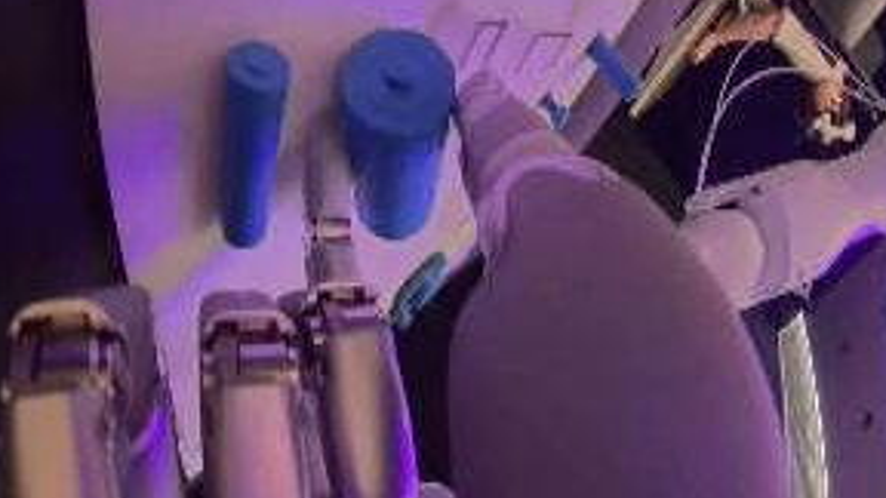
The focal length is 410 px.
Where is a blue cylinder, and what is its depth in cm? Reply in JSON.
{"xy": [256, 75], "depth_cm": 8.1}
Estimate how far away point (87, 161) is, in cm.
7.6
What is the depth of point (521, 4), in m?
0.168
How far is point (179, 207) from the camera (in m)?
0.105
